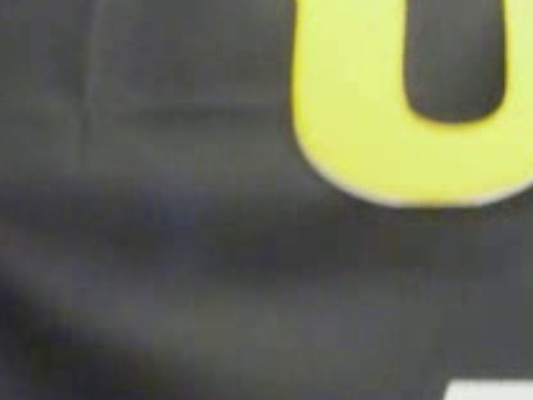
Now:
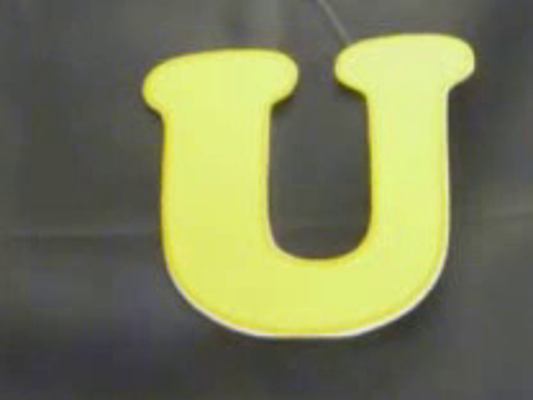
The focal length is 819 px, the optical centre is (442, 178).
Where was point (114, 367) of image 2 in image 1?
[229, 238]
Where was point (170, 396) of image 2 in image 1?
[289, 265]
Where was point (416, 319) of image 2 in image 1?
out of view
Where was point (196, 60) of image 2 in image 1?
out of view
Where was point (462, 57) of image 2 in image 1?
out of view
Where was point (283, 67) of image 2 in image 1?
out of view
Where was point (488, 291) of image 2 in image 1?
out of view
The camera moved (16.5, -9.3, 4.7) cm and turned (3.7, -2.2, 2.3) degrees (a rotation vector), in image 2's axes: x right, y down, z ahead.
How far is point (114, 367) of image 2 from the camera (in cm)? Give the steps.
In image 1: (229, 238)
Lens distortion: too large to triangulate
Estimated depth ≈ 78.6 cm
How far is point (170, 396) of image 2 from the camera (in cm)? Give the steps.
In image 1: (289, 265)
Lens distortion: too large to triangulate
Estimated depth ≈ 77.9 cm
